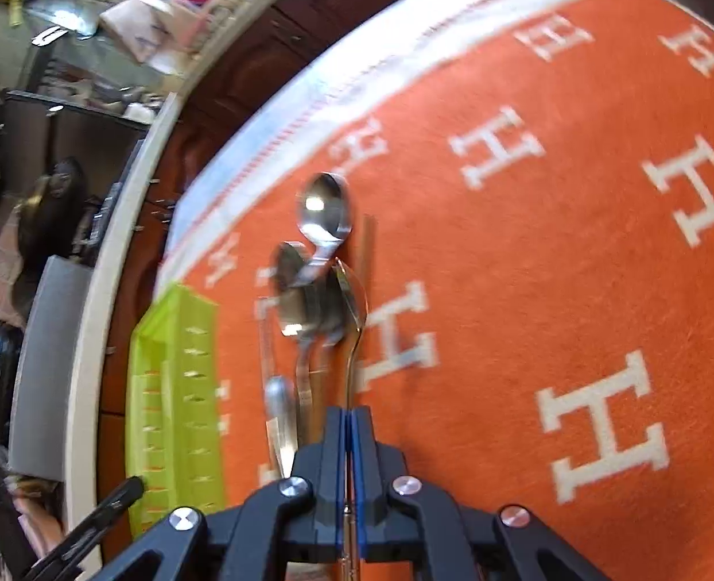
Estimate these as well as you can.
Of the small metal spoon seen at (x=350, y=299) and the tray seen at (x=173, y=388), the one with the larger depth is the tray.
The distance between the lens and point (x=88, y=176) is 78.4cm.
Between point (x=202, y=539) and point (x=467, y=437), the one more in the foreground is point (x=202, y=539).
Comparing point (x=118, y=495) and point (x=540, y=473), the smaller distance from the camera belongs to point (x=540, y=473).
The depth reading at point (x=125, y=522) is 31.7cm.
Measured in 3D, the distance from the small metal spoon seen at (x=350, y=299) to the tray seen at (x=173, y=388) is 15.1cm.
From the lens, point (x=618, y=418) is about 9.5cm away.
